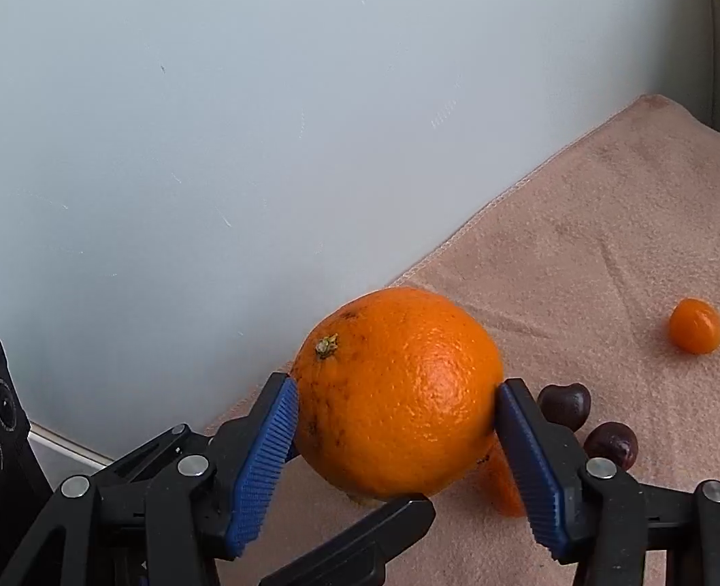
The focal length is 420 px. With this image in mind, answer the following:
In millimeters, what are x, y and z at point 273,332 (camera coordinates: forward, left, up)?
(237, 50, -22)

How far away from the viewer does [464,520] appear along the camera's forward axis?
0.16 metres

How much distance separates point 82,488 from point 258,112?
150 mm

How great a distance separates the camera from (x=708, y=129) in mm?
200

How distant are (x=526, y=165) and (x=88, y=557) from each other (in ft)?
0.90

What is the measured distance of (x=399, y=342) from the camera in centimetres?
11.1

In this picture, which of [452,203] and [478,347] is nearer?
[478,347]

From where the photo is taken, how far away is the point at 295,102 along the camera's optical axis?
16.5 centimetres

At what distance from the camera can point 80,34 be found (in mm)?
108

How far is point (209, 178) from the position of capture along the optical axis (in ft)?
0.56

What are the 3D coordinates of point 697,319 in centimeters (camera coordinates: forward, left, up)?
(14.1, -14.8, -1.3)

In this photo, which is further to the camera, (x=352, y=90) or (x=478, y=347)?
(x=352, y=90)

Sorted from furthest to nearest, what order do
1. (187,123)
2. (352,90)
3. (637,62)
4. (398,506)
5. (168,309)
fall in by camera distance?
(637,62), (168,309), (352,90), (187,123), (398,506)

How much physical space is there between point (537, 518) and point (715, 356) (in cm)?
14.8

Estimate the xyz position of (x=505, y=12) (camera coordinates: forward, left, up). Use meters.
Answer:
(0.170, -0.072, 0.144)

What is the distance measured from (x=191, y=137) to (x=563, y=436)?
0.547 ft

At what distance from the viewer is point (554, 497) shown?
0.213 feet

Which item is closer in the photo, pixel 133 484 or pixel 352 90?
pixel 133 484

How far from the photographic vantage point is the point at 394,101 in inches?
7.16

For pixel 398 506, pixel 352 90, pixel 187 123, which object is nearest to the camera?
pixel 398 506

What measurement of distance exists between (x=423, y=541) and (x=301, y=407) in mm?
102

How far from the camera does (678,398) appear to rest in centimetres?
14.3

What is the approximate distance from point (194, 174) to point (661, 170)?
264 millimetres
